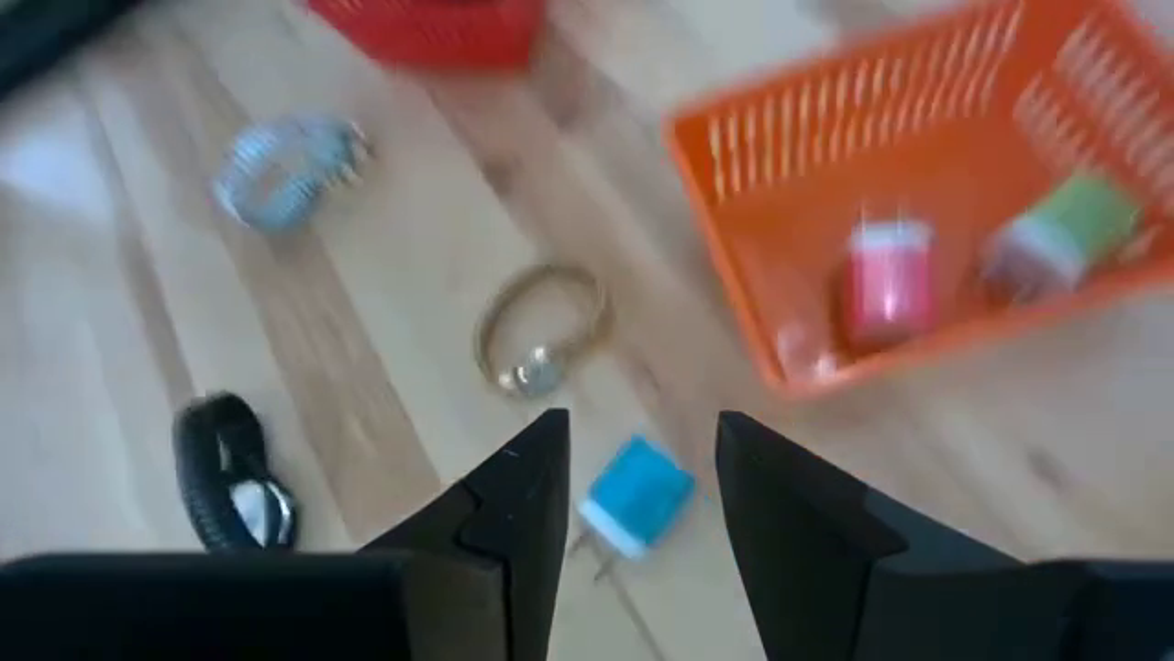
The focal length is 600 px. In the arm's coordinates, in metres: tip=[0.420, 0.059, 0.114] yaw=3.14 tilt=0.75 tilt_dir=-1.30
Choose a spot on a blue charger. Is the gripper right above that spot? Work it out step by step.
Blue charger: at (631, 496)
Going straight down, the gripper lands at: (691, 489)
Error right in the picture ≈ -0.020 m
Error up in the picture ≈ -0.002 m
Picture right, in the arm's axes = (cos(yaw), sin(yaw)) = (cos(3.14), sin(3.14)) = (-1.000, 0.002)
Picture up, in the arm's axes = (-sin(yaw), cos(yaw)) = (-0.002, -1.000)
Move = error right × picture right + error up × picture up = -0.020 × (-1.000, 0.002) + (-0.002) × (-0.002, -1.000) = (0.020, 0.002) m
New position = tip + move = (0.420, 0.059) + (0.020, 0.002) = (0.440, 0.061) m
Length of the move = √(0.020² + 0.002²) = 0.02010 m
Lined up (within 0.02 m)? 0.02010 ≥ 0.02, so no
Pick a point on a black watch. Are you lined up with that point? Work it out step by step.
Black watch: at (232, 472)
Going straight down, the gripper lands at: (691, 489)
Error right in the picture ≈ -0.194 m
Error up in the picture ≈ 0.012 m
Picture right, in the arm's axes = (cos(yaw), sin(yaw)) = (cos(3.14), sin(3.14)) = (-1.000, 0.002)
Picture up, in the arm's axes = (-sin(yaw), cos(yaw)) = (-0.002, -1.000)
Move = error right × picture right + error up × picture up = -0.194 × (-1.000, 0.002) + 0.012 × (-0.002, -1.000) = (0.194, -0.012) m
New position = tip + move = (0.420, 0.059) + (0.194, -0.012) = (0.614, 0.047) m
Length of the move = √(0.194² + (-0.012)²) = 0.194 m
Lined up (within 0.02 m)? 0.194 ≥ 0.02, so no
